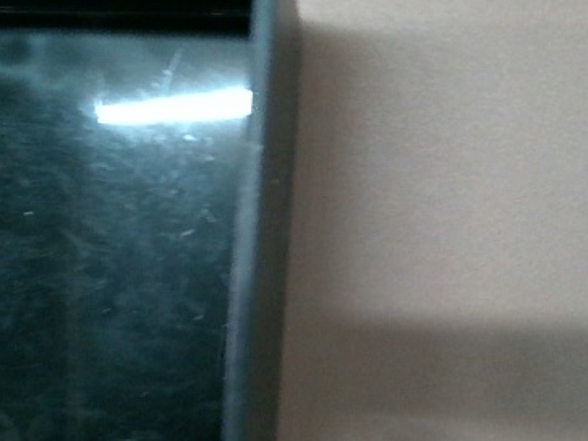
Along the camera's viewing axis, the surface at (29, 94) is 9.4 inches out.
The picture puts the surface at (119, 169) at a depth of 9.2 inches.
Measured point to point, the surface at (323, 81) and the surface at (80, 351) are 5.3 inches apart.
